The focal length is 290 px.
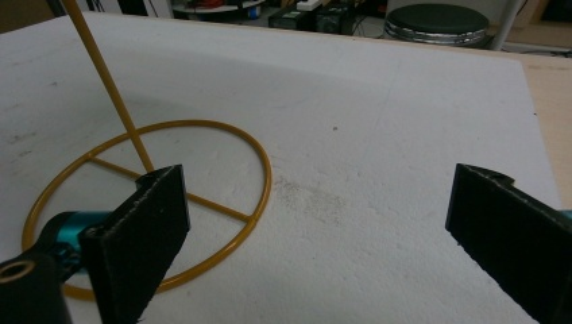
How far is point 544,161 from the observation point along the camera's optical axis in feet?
0.681

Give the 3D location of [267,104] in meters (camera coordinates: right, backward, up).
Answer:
(-0.017, -0.286, 0.055)

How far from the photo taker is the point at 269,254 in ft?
0.536

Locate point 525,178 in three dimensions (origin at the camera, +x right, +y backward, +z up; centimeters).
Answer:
(16.2, -19.6, -1.2)

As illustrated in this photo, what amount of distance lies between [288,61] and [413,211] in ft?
0.819

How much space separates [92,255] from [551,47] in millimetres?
2547

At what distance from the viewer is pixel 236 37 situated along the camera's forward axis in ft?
1.449

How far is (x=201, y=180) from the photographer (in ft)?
0.691

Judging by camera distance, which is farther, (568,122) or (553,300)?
(568,122)

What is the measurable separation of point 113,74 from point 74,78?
0.047 meters

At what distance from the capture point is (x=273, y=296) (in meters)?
0.146

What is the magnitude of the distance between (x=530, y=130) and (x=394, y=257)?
0.176m

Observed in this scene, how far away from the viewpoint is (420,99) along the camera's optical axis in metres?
0.280

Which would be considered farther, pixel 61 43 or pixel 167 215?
pixel 61 43

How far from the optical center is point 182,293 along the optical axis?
0.487 ft

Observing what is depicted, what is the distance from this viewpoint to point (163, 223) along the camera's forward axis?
0.259ft

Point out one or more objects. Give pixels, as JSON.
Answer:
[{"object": "yellow wire stand", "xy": [196, 203]}]

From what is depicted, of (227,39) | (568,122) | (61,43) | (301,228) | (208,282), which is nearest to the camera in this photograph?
(208,282)
